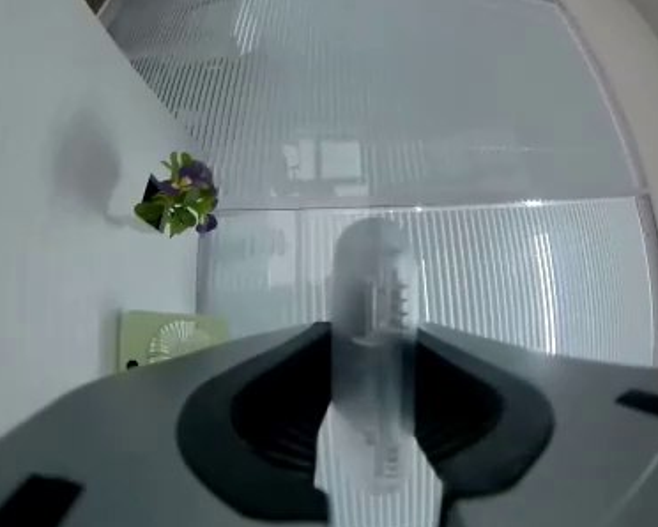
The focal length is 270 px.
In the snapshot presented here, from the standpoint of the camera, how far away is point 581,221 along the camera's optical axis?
583 millimetres

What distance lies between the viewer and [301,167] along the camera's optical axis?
613 millimetres

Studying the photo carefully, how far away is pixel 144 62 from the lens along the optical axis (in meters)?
0.622

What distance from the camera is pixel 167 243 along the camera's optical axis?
0.534m

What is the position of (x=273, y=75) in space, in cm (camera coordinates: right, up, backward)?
(-16.9, 51.3, -61.5)

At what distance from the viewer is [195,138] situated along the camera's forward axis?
1.998ft

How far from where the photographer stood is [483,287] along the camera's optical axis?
59.7 cm

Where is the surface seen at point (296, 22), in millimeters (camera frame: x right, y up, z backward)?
(-124, 742, -616)

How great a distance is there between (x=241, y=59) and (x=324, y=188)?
481 mm

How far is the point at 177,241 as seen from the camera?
1.884 feet

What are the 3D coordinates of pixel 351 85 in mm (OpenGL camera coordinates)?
(53, 477, -611)

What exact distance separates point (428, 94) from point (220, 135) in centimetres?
58.6

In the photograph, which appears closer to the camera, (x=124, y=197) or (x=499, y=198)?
(x=124, y=197)

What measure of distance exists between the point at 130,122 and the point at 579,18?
1726mm

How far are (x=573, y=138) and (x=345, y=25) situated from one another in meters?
0.841

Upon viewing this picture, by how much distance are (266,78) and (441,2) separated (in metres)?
0.712

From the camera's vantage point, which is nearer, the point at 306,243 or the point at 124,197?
the point at 124,197

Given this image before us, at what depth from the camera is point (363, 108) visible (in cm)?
61.0

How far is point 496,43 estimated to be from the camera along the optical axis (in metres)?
0.596

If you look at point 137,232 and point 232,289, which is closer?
point 137,232

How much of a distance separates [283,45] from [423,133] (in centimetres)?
50.0
